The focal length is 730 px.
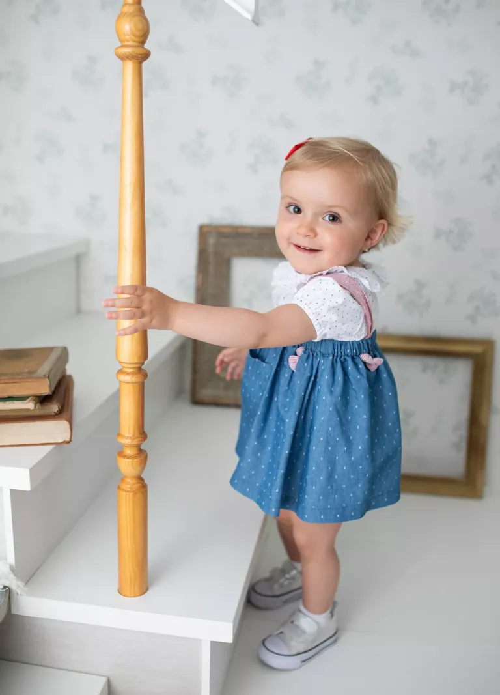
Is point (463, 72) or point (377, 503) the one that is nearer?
point (377, 503)

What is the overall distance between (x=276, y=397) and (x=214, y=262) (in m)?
0.67

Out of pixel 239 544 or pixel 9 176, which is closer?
pixel 239 544

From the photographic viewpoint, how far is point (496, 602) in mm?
1409

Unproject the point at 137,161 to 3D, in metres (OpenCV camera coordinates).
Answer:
(-0.14, -0.23, 0.91)

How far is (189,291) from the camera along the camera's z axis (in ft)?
5.97

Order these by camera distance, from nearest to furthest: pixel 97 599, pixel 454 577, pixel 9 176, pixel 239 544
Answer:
pixel 97 599
pixel 239 544
pixel 454 577
pixel 9 176

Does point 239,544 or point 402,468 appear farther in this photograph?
point 402,468

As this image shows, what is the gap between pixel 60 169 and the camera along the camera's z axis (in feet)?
5.81

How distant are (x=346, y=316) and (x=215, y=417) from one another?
2.63ft

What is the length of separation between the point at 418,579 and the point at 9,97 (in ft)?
4.69

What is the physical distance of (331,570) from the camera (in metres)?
1.23

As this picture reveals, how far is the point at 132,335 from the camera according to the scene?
0.93 m

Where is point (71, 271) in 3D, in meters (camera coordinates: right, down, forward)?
(-0.44, -0.19, 1.80)

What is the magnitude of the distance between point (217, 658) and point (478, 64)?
1.32 meters

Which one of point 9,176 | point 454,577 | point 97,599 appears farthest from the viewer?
point 9,176

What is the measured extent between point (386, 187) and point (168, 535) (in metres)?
0.68

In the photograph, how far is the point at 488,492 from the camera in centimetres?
183

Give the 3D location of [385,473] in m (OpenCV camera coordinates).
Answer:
(0.22, 0.21, 1.19)

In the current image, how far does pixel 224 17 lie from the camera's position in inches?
64.7

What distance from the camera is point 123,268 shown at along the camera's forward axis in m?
0.92

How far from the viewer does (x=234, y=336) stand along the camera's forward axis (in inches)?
37.2

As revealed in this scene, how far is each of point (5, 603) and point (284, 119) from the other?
118 cm
